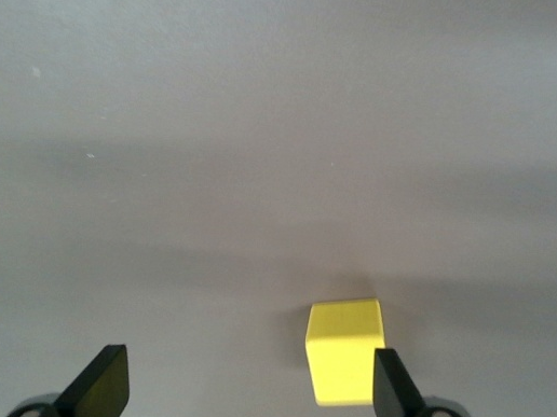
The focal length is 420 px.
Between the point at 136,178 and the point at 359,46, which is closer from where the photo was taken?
the point at 359,46

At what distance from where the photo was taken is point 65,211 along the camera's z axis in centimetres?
32.2

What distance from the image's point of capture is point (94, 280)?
1.102 ft

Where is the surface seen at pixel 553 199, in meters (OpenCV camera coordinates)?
(0.173, -0.005, 0.259)

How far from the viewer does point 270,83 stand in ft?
0.88

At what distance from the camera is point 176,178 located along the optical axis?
298mm

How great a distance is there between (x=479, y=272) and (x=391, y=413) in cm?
18.9

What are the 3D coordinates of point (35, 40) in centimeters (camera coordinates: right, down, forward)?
(-16.8, -11.6, 28.6)

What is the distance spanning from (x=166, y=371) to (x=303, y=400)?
11.6 cm

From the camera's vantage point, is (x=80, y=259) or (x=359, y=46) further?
(x=80, y=259)

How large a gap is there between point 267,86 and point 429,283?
174mm

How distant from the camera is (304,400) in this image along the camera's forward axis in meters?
0.34

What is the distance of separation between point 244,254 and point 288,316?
5.8 cm

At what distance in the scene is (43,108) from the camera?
30.0cm

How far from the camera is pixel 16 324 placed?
0.36 m

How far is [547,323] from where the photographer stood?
0.28 metres

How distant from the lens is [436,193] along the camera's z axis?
0.27 m

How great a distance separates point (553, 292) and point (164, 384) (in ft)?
1.00

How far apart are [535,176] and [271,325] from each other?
0.686 feet

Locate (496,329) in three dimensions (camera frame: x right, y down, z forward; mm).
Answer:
(153, 85, 290)

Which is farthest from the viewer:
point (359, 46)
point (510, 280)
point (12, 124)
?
point (12, 124)

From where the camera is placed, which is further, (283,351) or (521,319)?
(283,351)

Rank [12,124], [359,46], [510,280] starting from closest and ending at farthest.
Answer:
[359,46], [510,280], [12,124]
